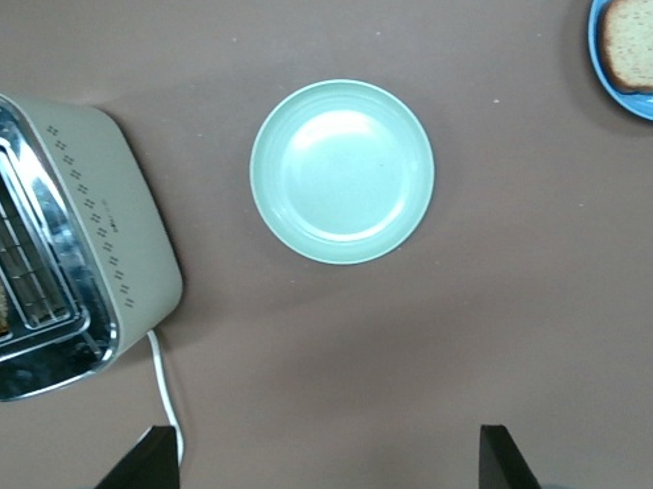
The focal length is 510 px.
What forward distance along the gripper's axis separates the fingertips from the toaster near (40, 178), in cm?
Still 24.1 cm.
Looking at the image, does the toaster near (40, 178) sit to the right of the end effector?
No.
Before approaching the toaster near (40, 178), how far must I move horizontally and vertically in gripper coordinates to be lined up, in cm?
Move the gripper 24.3 cm left and 9.2 cm up.
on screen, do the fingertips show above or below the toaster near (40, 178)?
In the shot, the fingertips are below the toaster near (40, 178).
